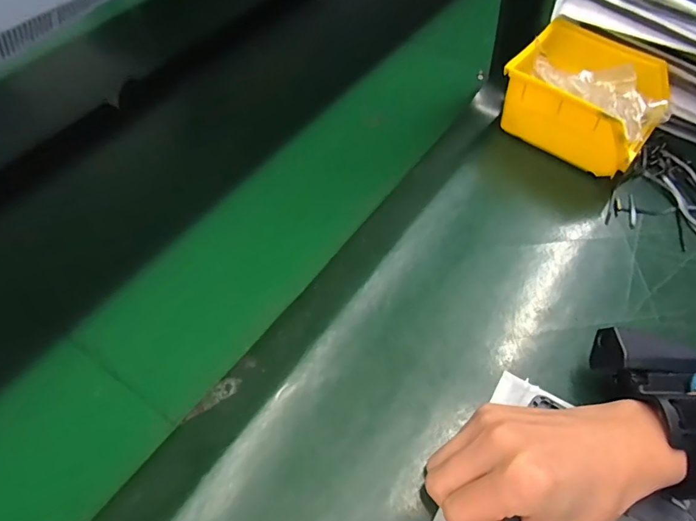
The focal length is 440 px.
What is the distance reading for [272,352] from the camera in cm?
33.8

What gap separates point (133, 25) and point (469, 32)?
66.9 cm

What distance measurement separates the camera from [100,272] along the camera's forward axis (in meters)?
0.499

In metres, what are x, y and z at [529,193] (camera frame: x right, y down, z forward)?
(0.181, -0.065, 0.420)

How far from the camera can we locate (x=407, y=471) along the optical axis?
0.936ft

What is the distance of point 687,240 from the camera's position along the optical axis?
0.367 m

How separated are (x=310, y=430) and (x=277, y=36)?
603mm

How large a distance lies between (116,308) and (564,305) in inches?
14.86

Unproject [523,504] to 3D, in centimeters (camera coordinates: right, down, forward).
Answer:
(8.7, 12.2, 20.1)

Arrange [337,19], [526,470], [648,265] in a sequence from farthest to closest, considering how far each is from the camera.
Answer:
[337,19] → [648,265] → [526,470]

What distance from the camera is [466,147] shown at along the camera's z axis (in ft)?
1.454

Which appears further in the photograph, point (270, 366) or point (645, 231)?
point (645, 231)

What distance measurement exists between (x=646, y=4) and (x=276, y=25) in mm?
497

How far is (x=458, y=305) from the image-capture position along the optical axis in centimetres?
35.2

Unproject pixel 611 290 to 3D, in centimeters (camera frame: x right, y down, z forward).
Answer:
(22.2, 2.5, 34.4)

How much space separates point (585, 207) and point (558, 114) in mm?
91

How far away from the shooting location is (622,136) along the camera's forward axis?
363 mm

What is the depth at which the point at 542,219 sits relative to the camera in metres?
0.399

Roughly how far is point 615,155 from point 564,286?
13.4cm

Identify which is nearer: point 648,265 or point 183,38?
point 648,265

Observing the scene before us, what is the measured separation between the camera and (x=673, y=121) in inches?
17.04

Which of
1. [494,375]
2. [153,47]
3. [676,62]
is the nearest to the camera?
[494,375]

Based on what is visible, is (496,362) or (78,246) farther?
(78,246)
